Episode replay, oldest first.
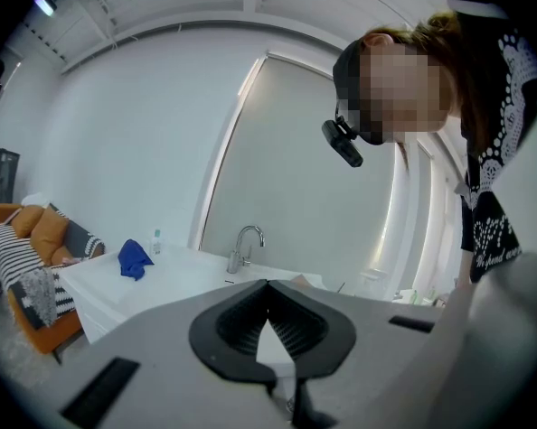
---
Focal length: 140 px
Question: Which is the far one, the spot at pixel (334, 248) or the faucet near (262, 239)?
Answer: I'd go with the spot at pixel (334, 248).

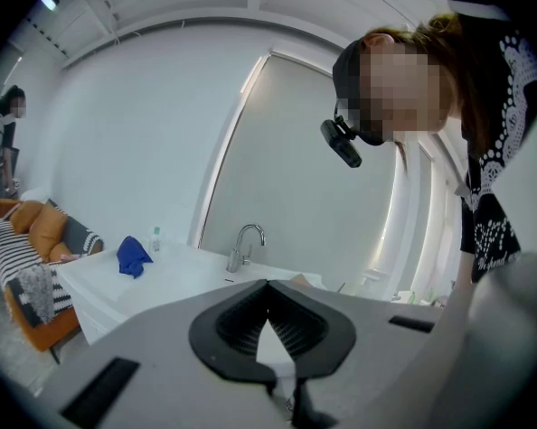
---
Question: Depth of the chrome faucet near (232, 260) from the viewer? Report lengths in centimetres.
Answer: 63.3 centimetres or so.

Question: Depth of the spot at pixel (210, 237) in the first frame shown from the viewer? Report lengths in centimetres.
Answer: I'd estimate 88.6 centimetres.

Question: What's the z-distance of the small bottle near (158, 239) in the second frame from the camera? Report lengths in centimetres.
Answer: It's roughly 54.7 centimetres from the lens.

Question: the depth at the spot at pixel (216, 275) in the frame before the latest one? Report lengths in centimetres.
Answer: 58.2 centimetres, roughly.

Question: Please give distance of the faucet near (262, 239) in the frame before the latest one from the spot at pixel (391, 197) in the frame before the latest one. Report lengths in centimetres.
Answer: It's about 159.8 centimetres.

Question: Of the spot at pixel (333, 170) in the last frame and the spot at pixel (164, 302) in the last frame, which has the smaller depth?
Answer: I'd say the spot at pixel (164, 302) in the last frame.

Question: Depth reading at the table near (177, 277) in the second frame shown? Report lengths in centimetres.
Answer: About 45.6 centimetres.

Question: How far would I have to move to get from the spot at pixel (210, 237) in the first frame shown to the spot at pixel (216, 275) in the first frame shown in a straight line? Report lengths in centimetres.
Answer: Close to 36.6 centimetres.

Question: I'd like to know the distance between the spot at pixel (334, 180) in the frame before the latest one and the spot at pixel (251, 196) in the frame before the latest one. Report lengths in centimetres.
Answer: Somewhere around 70.0 centimetres.

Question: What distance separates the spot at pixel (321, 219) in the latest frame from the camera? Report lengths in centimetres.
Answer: Its depth is about 104.3 centimetres.

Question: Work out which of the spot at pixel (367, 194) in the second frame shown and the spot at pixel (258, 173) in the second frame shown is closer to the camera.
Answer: The spot at pixel (258, 173) in the second frame shown is closer to the camera.

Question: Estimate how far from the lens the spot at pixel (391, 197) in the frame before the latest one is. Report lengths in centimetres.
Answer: 122.5 centimetres from the camera.

